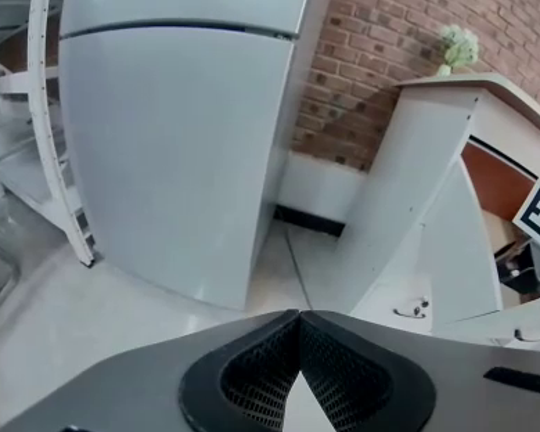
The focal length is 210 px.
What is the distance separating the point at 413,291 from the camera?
1.469 feet

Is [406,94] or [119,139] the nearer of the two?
[119,139]

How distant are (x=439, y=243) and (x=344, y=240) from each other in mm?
607

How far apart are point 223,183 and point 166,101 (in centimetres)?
16.1

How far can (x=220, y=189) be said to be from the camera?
360mm

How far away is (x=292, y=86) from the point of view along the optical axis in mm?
325

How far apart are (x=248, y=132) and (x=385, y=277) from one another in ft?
1.408

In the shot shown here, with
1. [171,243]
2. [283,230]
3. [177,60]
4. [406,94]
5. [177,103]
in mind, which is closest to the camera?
[177,60]

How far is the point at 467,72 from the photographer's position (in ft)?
1.656

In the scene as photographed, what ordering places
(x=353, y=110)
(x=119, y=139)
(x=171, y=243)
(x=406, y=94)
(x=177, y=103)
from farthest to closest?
(x=353, y=110) → (x=406, y=94) → (x=171, y=243) → (x=119, y=139) → (x=177, y=103)

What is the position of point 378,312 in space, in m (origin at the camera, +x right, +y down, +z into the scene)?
(0.305, 0.281, 0.524)

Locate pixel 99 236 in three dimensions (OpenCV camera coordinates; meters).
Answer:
(-0.523, 0.064, 0.558)

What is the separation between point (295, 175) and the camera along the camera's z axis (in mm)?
916

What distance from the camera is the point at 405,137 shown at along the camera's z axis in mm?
493

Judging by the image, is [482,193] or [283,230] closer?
[482,193]

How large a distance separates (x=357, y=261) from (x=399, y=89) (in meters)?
0.672

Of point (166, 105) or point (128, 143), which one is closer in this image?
point (166, 105)

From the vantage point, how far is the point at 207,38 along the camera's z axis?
0.227 meters

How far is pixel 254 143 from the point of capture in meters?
0.301

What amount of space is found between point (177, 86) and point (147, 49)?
0.082 metres

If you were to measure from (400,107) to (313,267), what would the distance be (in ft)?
2.264

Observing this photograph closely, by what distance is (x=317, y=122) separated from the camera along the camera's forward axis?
0.801 m

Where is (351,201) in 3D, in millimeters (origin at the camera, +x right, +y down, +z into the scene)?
(370, -66, 911)
